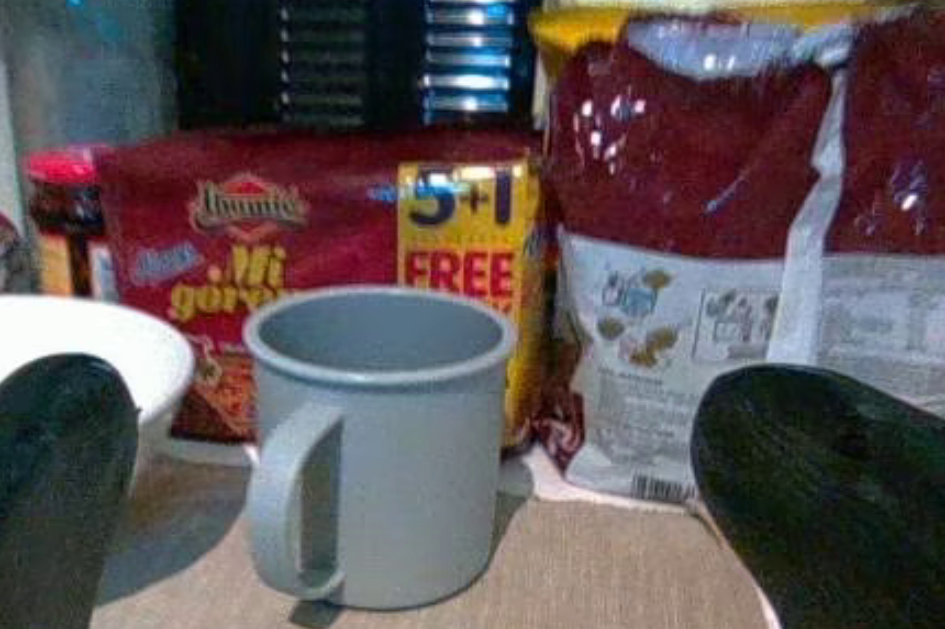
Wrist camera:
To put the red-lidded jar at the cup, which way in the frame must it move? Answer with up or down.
down
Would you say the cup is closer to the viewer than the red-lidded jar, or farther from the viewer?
closer
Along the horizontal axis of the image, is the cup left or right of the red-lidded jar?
right
